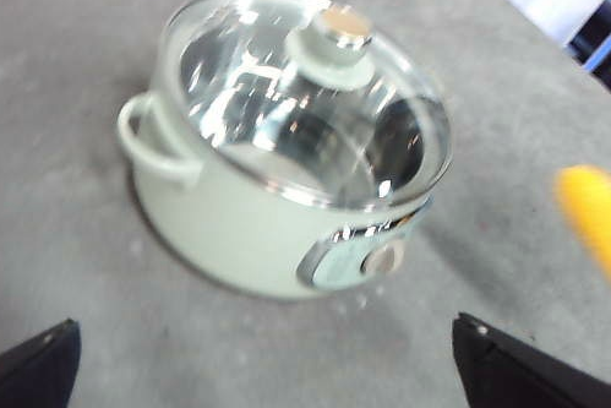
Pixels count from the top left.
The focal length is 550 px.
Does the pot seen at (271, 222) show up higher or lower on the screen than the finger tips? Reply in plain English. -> In the image, the pot seen at (271, 222) appears higher than the finger tips.
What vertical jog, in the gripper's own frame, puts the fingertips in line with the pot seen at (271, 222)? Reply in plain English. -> The gripper's vertical error to the pot seen at (271, 222), expressed in its own frame, is 0.057 m down.
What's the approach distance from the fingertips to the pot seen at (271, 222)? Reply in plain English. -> The forward offset of the pot seen at (271, 222) from the gripper's fingertips along the gripper's axis is 0.230 m.
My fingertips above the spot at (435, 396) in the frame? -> Yes.
